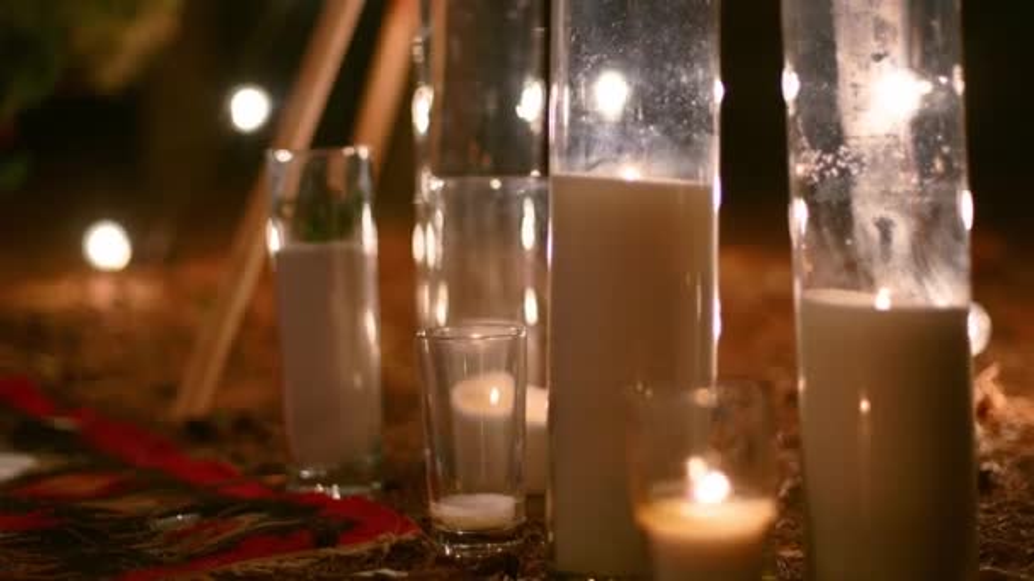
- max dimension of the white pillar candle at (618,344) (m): 0.2
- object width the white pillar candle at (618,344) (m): 0.1
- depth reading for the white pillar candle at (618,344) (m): 1.3
